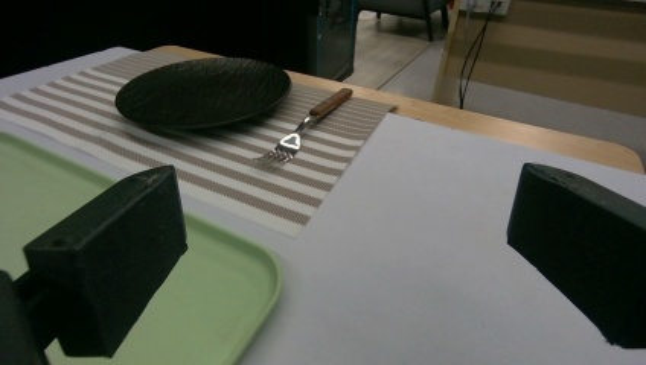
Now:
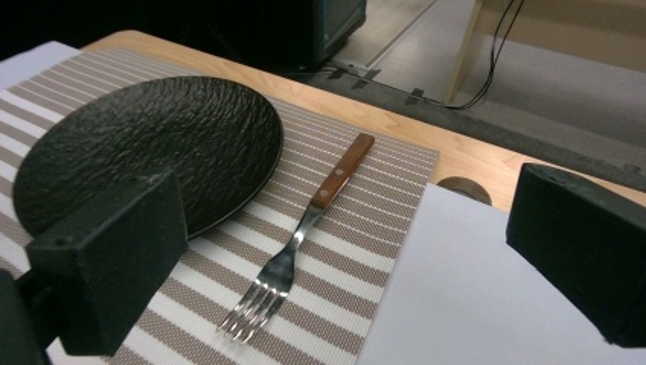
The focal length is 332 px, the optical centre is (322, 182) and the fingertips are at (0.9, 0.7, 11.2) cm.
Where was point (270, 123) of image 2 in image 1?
[282, 78]
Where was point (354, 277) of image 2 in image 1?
[337, 148]
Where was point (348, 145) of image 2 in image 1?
[335, 93]
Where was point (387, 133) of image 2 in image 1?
[363, 97]
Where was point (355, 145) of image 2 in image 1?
[340, 91]
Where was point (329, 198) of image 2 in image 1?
[321, 112]
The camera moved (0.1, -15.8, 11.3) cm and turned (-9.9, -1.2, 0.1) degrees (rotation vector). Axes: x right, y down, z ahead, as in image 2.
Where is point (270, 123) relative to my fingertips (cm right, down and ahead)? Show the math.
Same point in image 1: (282, 78)
Lens distortion: small
Corrected for the turn = (282, 78) rotated by (9.9, 1.2, -0.1) degrees = (286, 11)
Shift in y = 11 - 123 = -112 px
Pixels from centre = 11 - 182 = -171 px
Depth = (focal length * move down - pixels from centre * move ahead) / shift = (332 * (-15.8) - (-171) * 11.3) / (-112) = (-5245.6 - (-1932.3)) / (-112) = -3313.3 / (-112) = 29.6 cm
Right of the camera = (x - centre x) * depth / focal length = (270 - 322) * 29.6 / 332 = -4.6 cm
Down from the camera = (y - centre y) * depth / focal length = (123 - 182) * 29.6 / 332 = -5.3 cm
Offset = (right, down, depth) - fingertips = (-4.6, -5.3, 29.6) - (0.9, 0.7, 11.2) = (-5.5, -6.0, 18.4) cm
Is that point where the fingertips would close? no
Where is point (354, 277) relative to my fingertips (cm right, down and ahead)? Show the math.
Same point in image 1: (337, 148)
Lens distortion: small
Corrected for the turn = (337, 148) rotated by (9.9, 1.2, -0.1) degrees = (345, 88)
Shift in y = 88 - 277 = -189 px
Pixels from centre = 88 - 182 = -94 px
Depth = (focal length * move down - pixels from centre * move ahead) / shift = (332 * (-15.8) - (-94) * 11.3) / (-189) = (-5245.6 - (-1062.2)) / (-189) = -4183.4 / (-189) = 22.1 cm
Right of the camera = (x - centre x) * depth / focal length = (354 - 322) * 22.1 / 332 = 2.1 cm
Down from the camera = (y - centre y) * depth / focal length = (277 - 182) * 22.1 / 332 = 6.3 cm
Offset = (right, down, depth) - fingertips = (2.1, 6.3, 22.1) - (0.9, 0.7, 11.2) = (1.2, 5.6, 10.9) cm
Is that point where the fingertips would close? no
